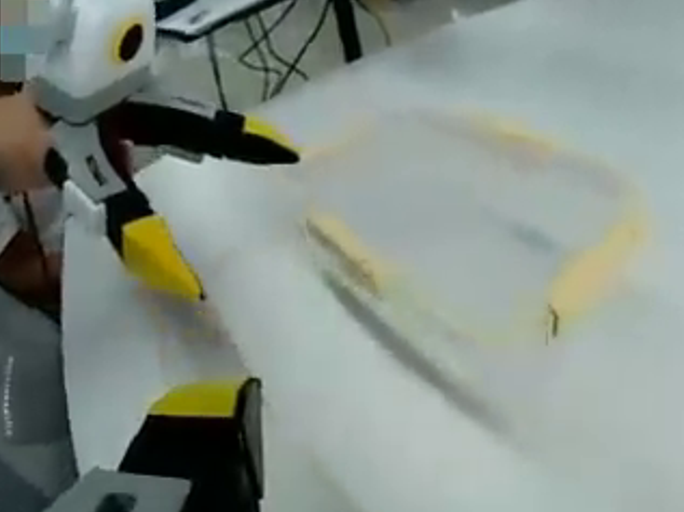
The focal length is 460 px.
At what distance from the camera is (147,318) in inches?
12.71

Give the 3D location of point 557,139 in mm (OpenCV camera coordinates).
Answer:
(175, -95, 335)

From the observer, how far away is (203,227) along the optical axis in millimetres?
391

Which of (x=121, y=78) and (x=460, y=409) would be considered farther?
(x=121, y=78)

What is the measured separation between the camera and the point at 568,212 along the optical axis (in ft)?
0.883

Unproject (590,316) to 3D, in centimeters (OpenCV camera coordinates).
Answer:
(12.4, 3.4, 20.8)

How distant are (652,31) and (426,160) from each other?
449 mm

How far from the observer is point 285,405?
0.234 m

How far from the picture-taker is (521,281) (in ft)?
0.794

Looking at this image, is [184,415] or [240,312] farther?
[240,312]

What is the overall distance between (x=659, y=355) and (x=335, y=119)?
398 mm

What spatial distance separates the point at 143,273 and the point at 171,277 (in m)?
0.017

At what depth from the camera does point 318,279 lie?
0.298 metres

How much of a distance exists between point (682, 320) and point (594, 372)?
0.187 feet

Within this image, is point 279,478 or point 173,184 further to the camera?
point 173,184

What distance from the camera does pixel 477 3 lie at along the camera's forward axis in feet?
12.649

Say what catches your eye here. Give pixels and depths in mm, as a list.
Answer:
- container (462, 221): 297 mm

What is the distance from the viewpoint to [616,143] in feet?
1.008
